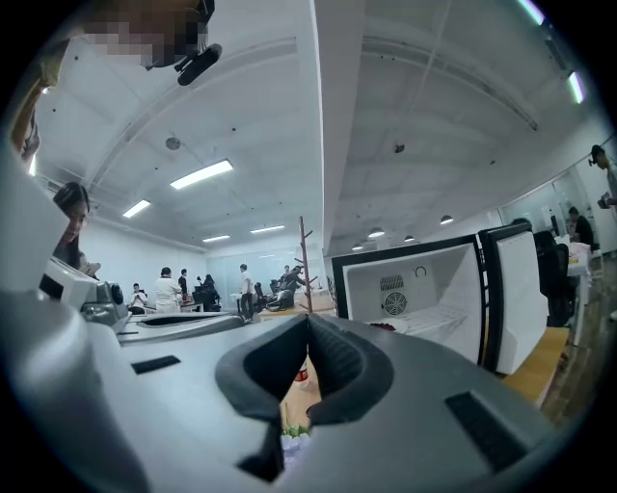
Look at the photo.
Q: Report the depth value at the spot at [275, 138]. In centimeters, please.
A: 212.8 cm
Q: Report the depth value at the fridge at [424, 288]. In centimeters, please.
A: 43.6 cm
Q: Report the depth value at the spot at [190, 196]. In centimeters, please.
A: 307.2 cm
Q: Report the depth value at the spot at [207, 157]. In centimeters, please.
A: 216.7 cm
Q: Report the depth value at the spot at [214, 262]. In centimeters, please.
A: 482.7 cm
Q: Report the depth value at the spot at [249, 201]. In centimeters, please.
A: 380.6 cm
